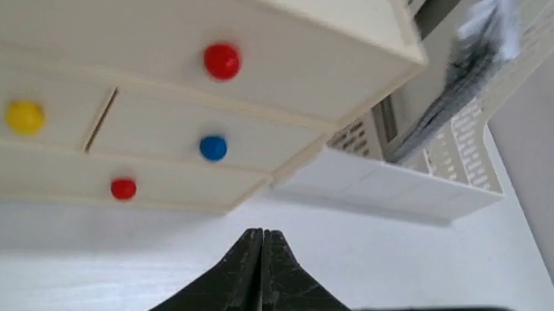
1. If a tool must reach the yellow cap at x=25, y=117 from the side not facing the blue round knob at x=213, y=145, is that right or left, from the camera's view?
left
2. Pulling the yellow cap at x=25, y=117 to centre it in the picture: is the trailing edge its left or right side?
left
